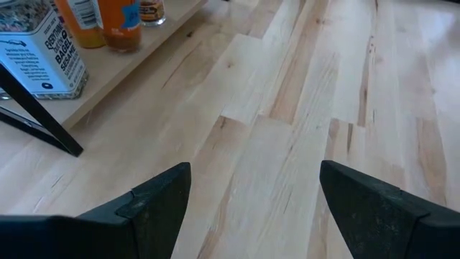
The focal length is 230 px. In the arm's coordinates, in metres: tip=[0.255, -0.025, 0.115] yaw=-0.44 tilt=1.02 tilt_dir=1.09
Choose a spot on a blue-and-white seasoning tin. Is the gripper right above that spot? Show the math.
Blue-and-white seasoning tin: at (43, 61)
Spot straight below the gripper: (233, 240)
Offset right in the picture ≈ -0.166 m
Offset up in the picture ≈ 0.113 m
Picture right, in the arm's axes = (cos(yaw), sin(yaw)) = (cos(-0.44), sin(-0.44)) = (0.905, -0.426)
Picture up, in the arm's axes = (-sin(yaw), cos(yaw)) = (0.426, 0.905)
Move = offset right · picture right + offset up · picture up = -0.166 · (0.905, -0.426) + 0.113 · (0.426, 0.905) = (-0.102, 0.173) m
New position = tip + move = (0.255, -0.025) + (-0.102, 0.173) = (0.153, 0.148) m
Length of the move = √((-0.102)² + 0.173²) = 0.201 m
Lined up (within 0.02 m)? 0.201 ≥ 0.02, so no
